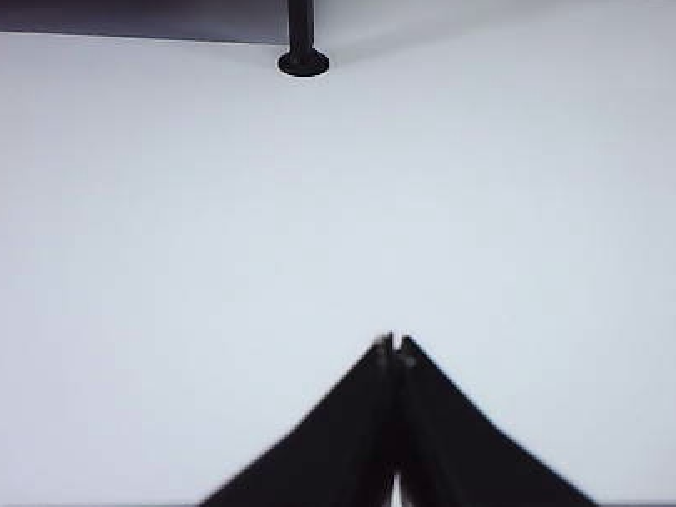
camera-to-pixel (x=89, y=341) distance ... 28 cm
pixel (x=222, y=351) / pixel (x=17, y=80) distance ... 23 cm
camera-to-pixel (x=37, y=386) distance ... 26 cm
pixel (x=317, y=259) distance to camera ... 31 cm
